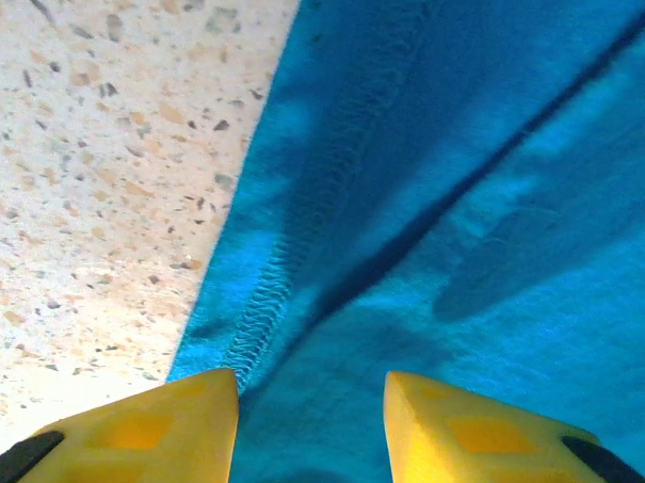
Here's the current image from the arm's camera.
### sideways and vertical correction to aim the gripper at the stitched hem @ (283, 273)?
0.2 in left, 1.0 in up

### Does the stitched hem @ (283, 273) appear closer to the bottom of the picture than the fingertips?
no

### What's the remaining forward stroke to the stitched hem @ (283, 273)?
0.4 in

